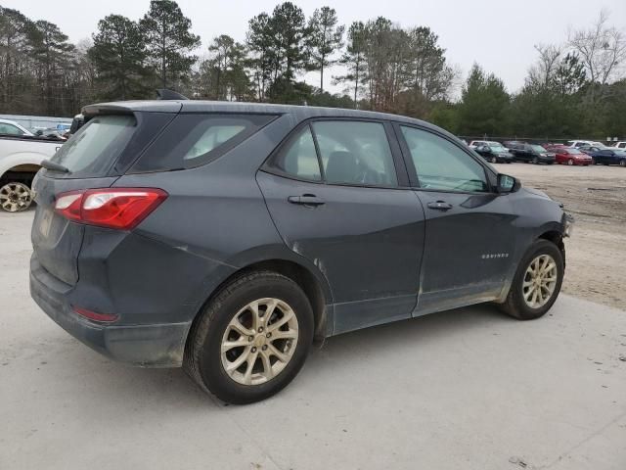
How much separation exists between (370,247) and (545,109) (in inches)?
2351

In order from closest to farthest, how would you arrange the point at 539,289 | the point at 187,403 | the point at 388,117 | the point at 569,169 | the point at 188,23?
the point at 187,403
the point at 388,117
the point at 539,289
the point at 569,169
the point at 188,23

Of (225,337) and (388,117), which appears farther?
(388,117)

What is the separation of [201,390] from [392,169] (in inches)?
74.9

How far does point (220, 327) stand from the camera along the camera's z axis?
9.06 feet

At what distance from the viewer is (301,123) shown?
3.19m

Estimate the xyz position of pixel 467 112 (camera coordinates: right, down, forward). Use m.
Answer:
(17.88, -14.25, 60.19)

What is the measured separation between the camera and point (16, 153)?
8797mm

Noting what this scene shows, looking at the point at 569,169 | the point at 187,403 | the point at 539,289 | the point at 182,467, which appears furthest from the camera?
the point at 569,169

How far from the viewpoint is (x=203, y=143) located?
9.30 ft

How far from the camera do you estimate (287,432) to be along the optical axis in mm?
2756

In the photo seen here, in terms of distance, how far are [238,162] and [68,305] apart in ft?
3.78

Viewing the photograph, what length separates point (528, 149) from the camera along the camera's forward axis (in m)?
40.6

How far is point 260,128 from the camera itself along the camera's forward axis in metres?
3.02

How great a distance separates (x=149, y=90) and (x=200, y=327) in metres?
59.3

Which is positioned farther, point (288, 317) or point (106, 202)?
point (288, 317)

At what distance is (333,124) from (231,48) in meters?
67.9

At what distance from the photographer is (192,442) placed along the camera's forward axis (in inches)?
104

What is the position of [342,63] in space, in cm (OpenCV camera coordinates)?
(388, -2233, 6744)

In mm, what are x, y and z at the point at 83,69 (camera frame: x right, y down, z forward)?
(-29282, -21166, 66188)

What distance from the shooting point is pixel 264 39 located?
59.3 metres

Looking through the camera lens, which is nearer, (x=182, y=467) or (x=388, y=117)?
(x=182, y=467)

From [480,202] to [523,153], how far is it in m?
40.4
